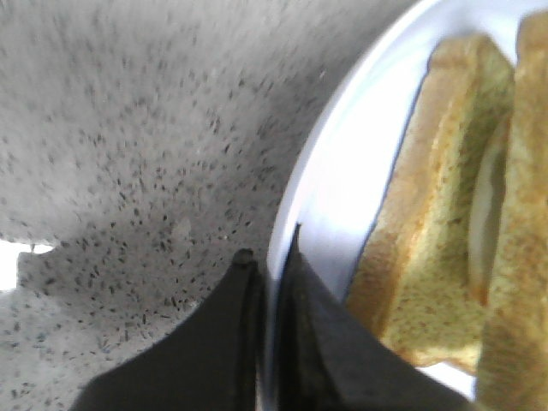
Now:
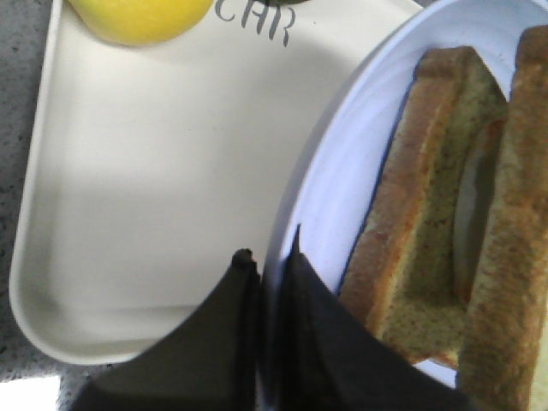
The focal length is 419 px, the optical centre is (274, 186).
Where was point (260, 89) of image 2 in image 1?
out of view
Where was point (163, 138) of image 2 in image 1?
out of view
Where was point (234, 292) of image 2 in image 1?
on the gripper
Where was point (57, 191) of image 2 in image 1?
out of view
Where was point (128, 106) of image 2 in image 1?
out of view
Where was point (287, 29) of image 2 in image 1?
out of view
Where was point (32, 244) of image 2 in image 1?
out of view
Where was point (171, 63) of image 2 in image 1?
out of view
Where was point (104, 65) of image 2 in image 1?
out of view
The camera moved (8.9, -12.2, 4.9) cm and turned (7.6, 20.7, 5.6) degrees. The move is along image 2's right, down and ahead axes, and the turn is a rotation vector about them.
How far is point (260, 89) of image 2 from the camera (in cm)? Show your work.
Same point in image 1: out of view, so can't triangulate
Depth ~ 27.4 cm
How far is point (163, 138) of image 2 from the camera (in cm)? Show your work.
Same point in image 1: out of view, so can't triangulate
Depth ~ 22.7 cm
